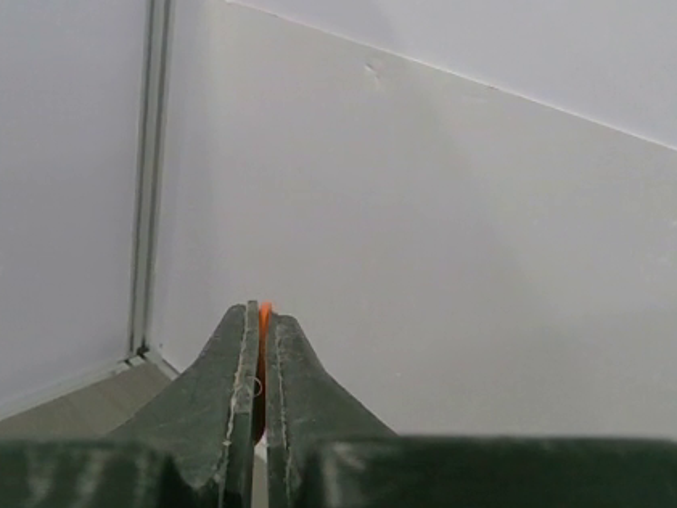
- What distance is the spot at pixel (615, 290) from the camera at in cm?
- 65.5 cm
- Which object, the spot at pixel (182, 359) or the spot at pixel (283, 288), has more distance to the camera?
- The spot at pixel (182, 359)
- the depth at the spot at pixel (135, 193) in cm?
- 106.2 cm
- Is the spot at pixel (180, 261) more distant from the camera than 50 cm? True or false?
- True
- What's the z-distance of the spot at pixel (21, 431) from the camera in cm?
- 94.2 cm
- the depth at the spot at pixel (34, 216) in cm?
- 94.2 cm
